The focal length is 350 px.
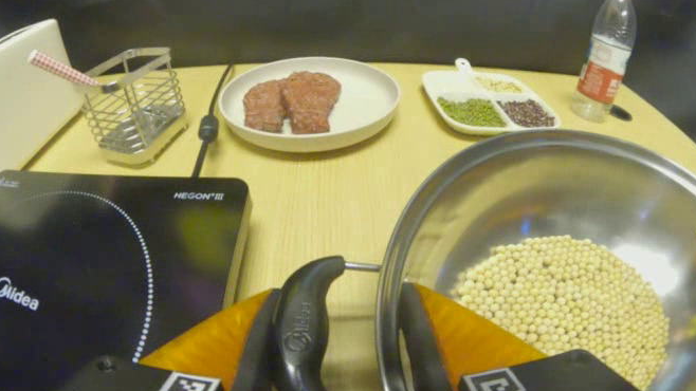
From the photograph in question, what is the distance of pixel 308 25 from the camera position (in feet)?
1.49

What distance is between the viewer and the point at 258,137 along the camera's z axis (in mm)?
315

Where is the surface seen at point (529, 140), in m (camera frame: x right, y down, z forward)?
(0.123, -0.038, 0.203)

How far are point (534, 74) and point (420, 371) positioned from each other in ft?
1.96

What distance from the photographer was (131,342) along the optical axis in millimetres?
129

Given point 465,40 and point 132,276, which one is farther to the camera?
point 465,40

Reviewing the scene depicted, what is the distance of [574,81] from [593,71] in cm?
17.5

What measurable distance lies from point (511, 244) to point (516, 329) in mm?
73

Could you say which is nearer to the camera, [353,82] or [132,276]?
[132,276]

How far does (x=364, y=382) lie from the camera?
0.17 metres

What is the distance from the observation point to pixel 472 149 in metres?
0.19

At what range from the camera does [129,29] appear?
0.42 metres

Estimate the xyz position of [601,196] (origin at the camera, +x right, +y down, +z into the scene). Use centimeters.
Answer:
(19.9, 1.0, 21.2)

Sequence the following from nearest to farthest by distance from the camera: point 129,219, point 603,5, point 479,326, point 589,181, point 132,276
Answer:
point 479,326, point 132,276, point 129,219, point 589,181, point 603,5

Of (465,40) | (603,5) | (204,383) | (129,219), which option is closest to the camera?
(204,383)

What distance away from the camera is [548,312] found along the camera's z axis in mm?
174

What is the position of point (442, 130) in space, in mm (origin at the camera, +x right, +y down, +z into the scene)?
(109, -82, 368)

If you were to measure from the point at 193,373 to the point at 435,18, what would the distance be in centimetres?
54.0

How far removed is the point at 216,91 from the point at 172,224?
0.30 meters

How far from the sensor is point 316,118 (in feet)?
1.16

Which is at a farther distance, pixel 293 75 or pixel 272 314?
pixel 293 75

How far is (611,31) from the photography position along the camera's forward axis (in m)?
0.29

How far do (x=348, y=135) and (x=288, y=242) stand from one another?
0.424ft
